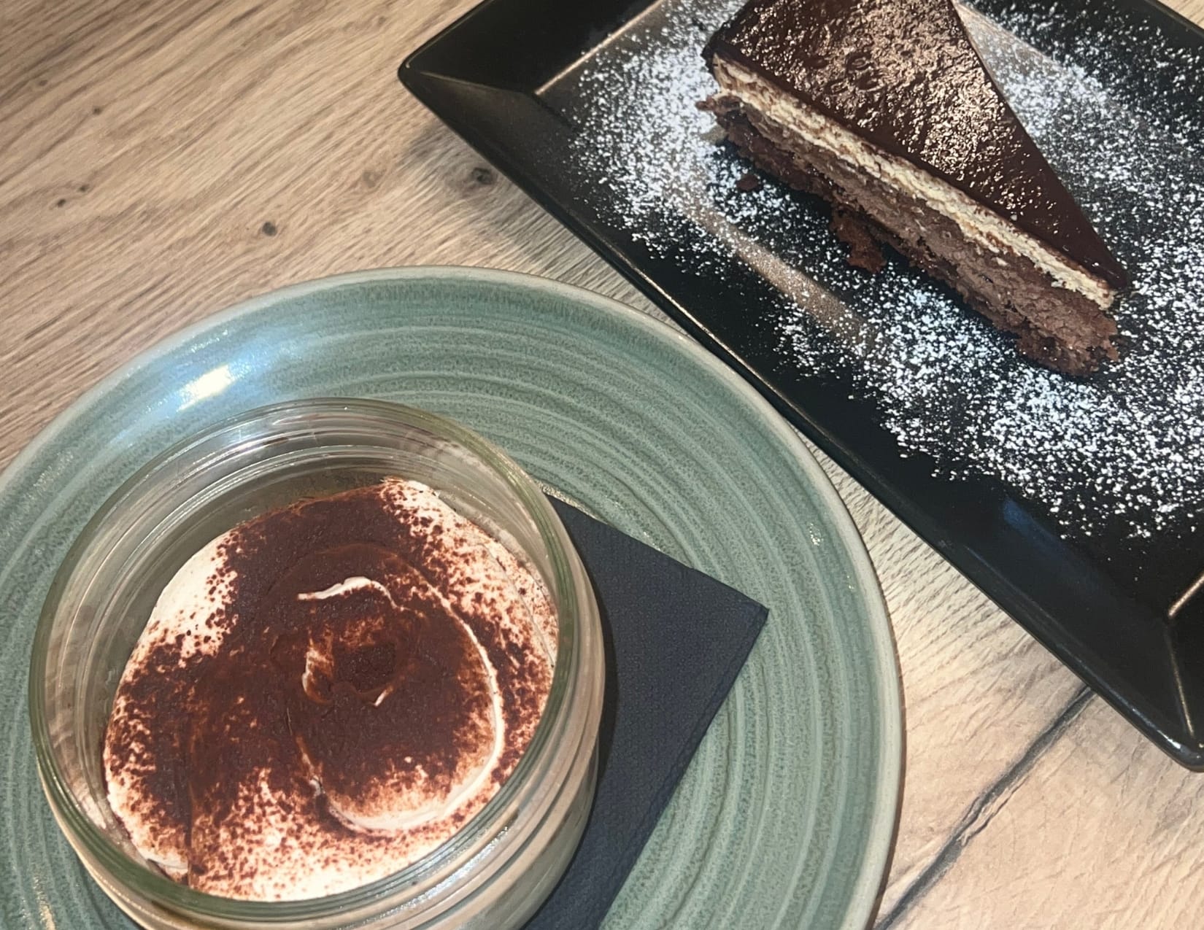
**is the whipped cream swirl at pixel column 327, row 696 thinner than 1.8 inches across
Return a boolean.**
False

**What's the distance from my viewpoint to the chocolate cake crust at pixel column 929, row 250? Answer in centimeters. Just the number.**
37.6

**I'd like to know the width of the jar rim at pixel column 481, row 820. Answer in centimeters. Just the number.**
8.6

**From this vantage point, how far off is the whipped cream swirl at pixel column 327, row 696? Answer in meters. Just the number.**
0.257

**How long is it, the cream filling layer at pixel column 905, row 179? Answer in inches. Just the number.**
4.1

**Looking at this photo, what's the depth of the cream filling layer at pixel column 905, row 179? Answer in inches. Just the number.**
14.9

